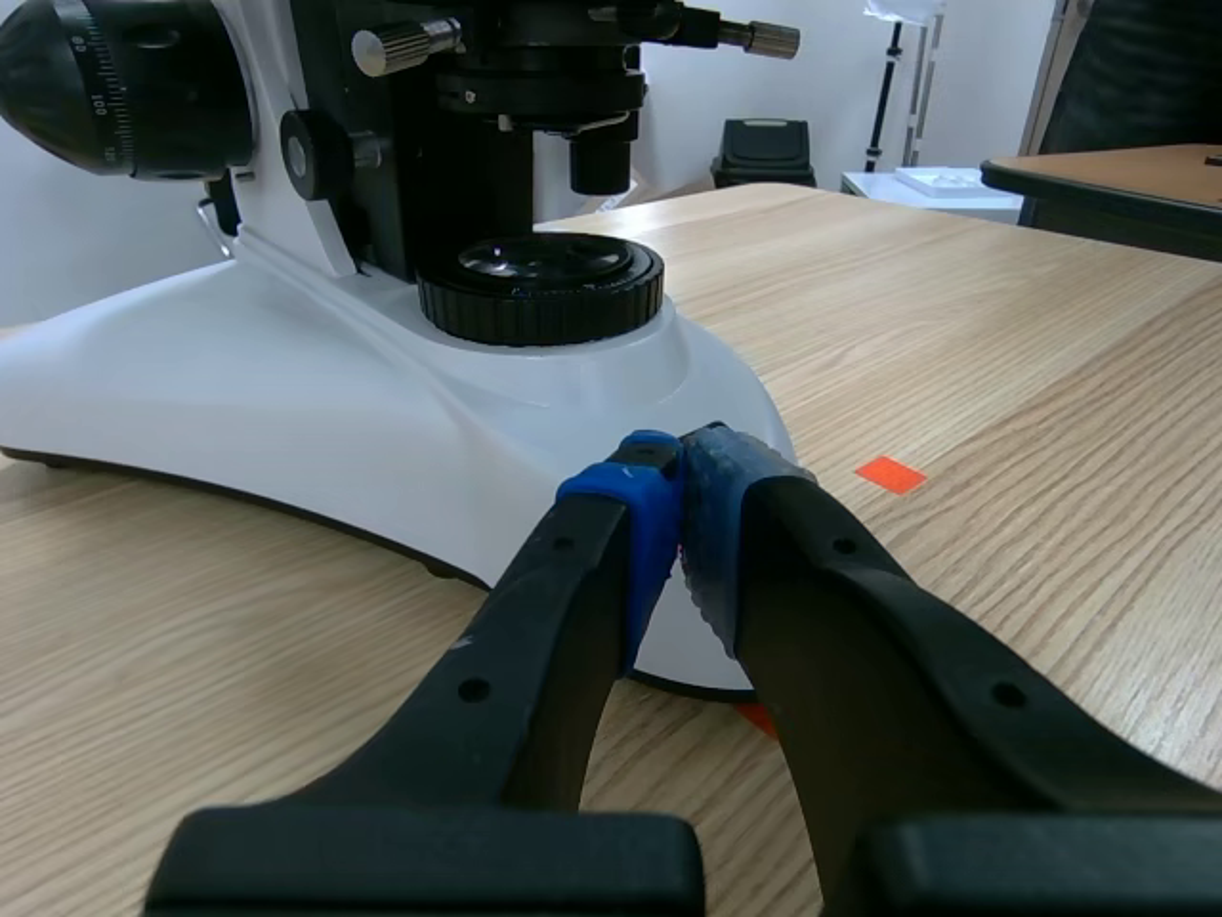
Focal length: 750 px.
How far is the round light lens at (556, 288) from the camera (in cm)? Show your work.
True size ~ 6.1 cm
Opposite edges: (419, 295), (663, 284)
Apparent size = sqrt((663 - 419)**2 + (295 - 284)**2) = 244 px
Depth = focal length * true size / apparent size = 750 * 6.1 / 244 = 18.8 cm
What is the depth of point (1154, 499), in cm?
25.8
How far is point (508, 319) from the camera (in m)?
0.175
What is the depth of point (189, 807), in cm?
15.6
